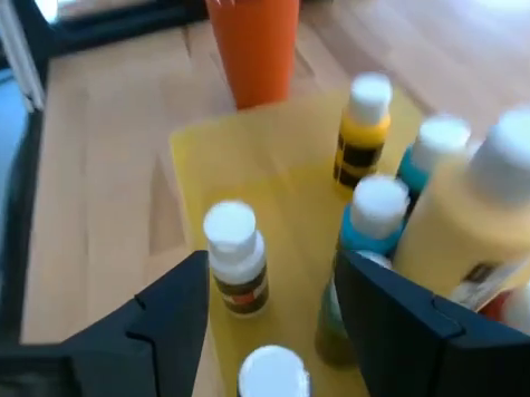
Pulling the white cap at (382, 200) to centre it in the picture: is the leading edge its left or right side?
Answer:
left
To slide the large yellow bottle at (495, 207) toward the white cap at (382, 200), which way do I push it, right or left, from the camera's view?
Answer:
left
